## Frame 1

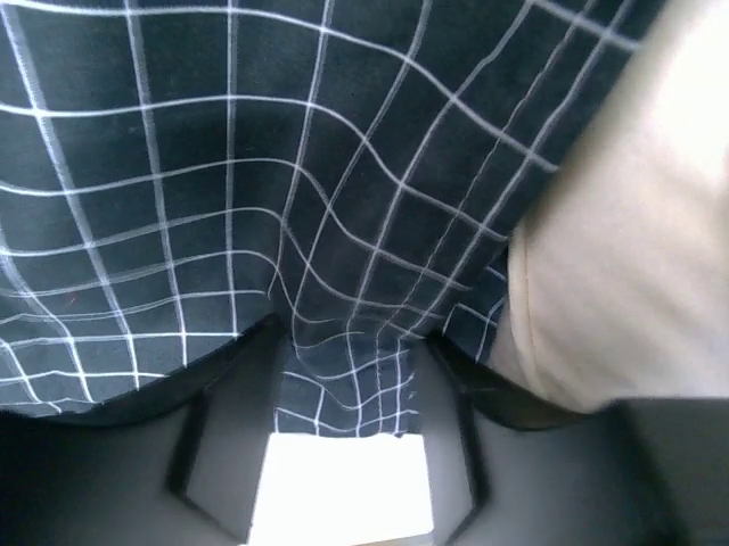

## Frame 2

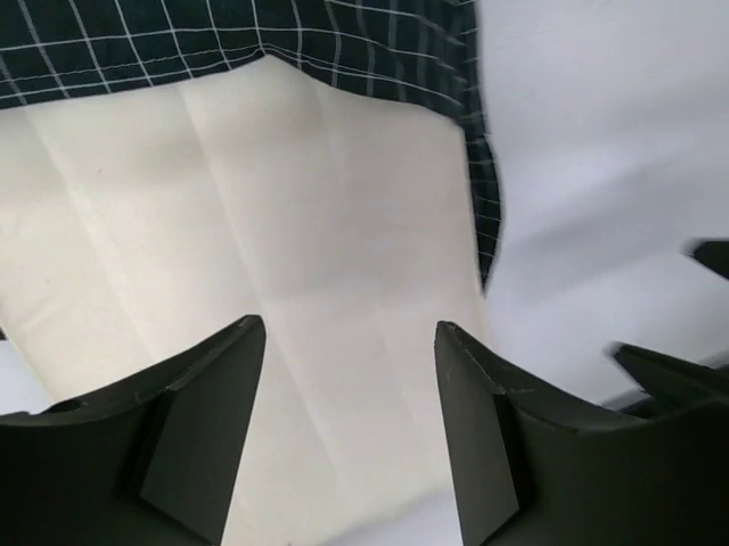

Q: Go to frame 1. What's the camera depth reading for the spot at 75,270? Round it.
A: 13 cm
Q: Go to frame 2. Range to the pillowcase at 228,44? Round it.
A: 26 cm
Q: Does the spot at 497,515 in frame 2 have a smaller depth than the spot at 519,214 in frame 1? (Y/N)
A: Y
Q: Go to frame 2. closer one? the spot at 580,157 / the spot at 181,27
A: The spot at 181,27
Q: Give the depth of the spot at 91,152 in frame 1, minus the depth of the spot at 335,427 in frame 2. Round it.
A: -29 cm
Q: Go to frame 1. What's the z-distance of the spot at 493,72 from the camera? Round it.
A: 10 cm
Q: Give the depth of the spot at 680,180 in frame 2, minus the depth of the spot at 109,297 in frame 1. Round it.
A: 26 cm
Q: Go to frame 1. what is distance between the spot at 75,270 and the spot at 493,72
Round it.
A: 12 cm
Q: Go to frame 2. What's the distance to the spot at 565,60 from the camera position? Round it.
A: 33 cm
